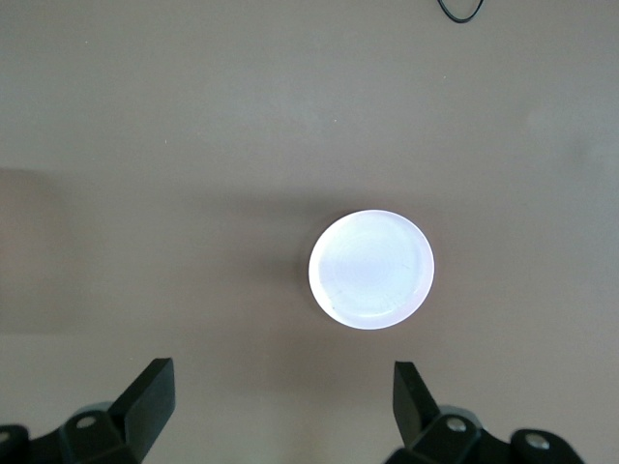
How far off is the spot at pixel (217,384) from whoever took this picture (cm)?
60.9 cm
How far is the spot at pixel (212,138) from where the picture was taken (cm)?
52.5 cm
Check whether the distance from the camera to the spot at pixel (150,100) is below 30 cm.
No
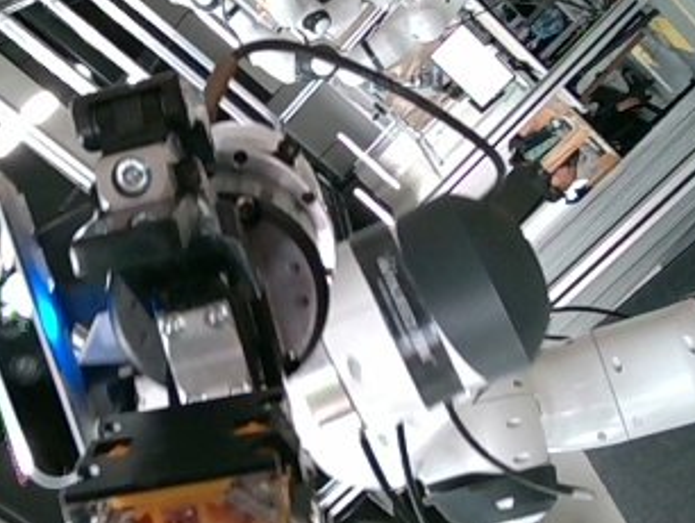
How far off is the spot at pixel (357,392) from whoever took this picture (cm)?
43.6 cm
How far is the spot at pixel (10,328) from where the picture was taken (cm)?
26.7 cm
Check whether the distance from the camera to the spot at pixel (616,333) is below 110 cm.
Yes
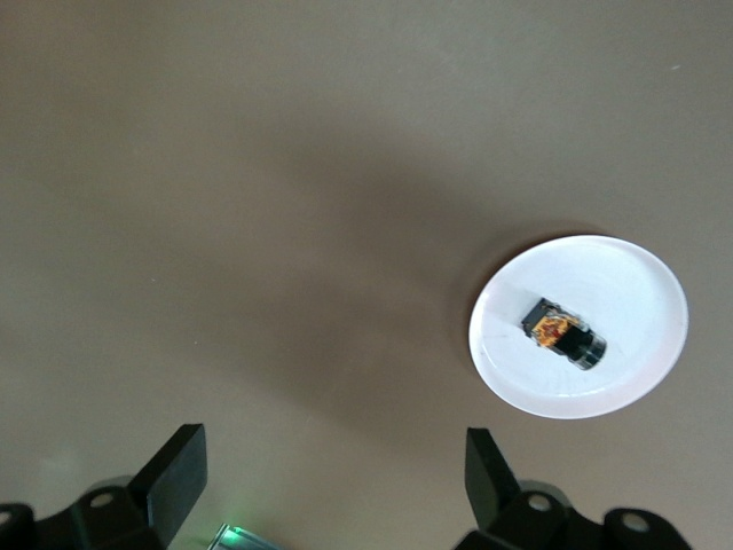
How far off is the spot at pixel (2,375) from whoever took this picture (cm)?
51.7 cm
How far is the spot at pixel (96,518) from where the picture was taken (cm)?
9.9 cm
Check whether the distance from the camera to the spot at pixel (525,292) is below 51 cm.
Yes
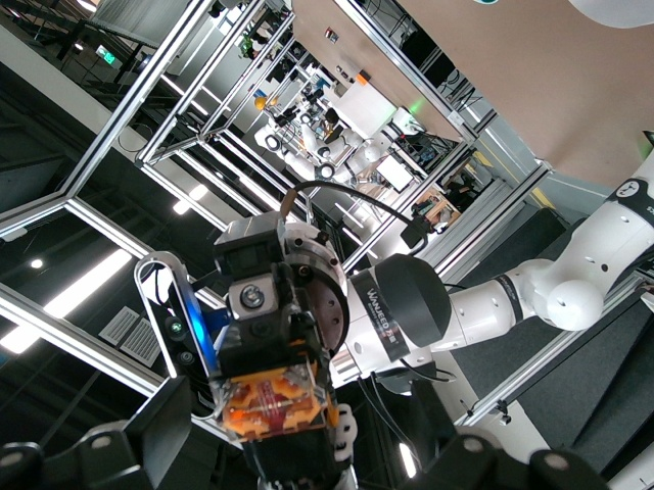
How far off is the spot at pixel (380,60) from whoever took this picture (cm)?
190.4 cm
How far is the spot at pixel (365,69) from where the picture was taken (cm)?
236.1 cm
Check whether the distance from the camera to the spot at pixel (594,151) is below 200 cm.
Yes
